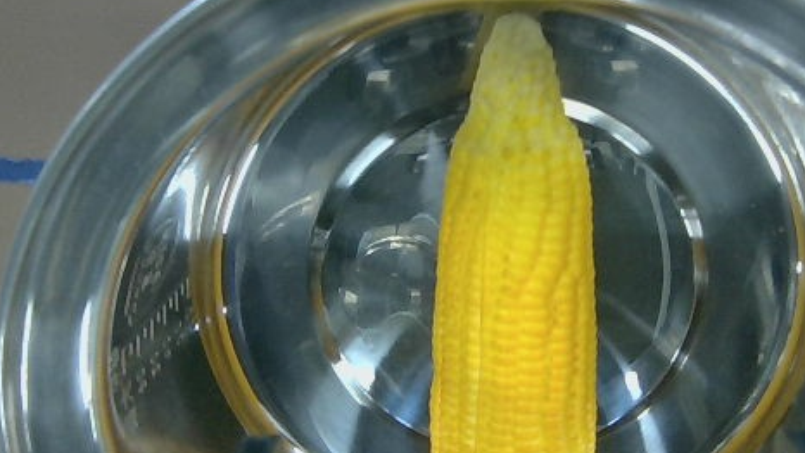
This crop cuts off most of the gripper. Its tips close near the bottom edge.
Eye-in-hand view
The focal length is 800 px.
> lateral offset of the pot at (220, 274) from the gripper fingers, in inches? Format: JSON Positive means right.
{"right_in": -3.6}
> Which vertical way does the arm shift, in its camera's picture, to aim straight at the pot? Format: JSON
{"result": "up"}
> Please check if the fingers are aligned to the corn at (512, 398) within 1 in. Format: JSON
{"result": true}
